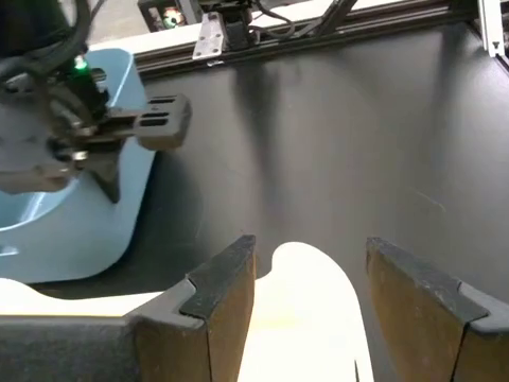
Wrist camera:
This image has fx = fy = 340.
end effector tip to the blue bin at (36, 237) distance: 0.27 m
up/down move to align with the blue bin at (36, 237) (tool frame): down 0.07 m
